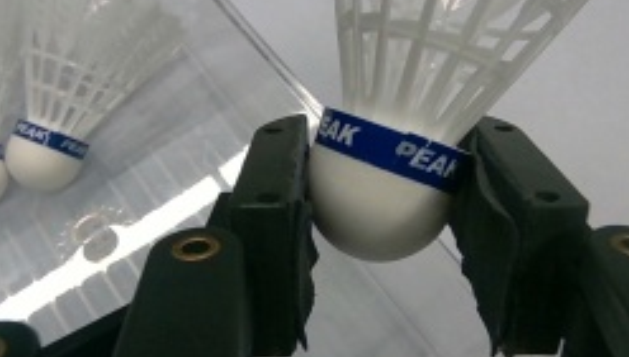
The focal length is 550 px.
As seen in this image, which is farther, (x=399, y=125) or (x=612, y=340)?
(x=399, y=125)

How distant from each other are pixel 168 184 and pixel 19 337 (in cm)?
16.7

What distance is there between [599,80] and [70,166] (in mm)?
233

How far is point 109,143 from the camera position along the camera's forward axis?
0.768 ft

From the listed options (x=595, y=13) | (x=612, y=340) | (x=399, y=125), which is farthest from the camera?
(x=595, y=13)

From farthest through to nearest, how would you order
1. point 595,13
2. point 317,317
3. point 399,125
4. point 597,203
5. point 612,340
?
point 595,13, point 597,203, point 317,317, point 399,125, point 612,340

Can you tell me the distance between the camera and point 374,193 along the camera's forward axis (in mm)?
96

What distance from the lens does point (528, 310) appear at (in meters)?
0.081

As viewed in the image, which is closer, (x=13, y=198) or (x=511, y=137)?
(x=511, y=137)

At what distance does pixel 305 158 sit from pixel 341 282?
0.117 m

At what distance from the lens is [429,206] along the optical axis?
9.8 centimetres

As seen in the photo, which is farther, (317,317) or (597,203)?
(597,203)

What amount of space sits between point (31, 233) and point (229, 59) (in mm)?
109

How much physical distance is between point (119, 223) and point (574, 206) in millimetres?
184

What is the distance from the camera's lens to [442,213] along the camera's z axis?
3.99 inches

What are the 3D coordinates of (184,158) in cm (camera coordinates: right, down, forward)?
(-5.4, -0.8, 23.2)

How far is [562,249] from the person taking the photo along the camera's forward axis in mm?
77

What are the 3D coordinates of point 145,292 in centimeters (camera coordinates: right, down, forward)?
(-2.1, 1.4, 6.9)

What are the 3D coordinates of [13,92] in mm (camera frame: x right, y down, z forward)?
(-111, -32, 210)

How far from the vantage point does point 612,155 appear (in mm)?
237

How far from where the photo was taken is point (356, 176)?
0.318 ft

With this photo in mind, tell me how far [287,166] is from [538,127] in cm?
18.3

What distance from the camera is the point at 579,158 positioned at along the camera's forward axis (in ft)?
0.775
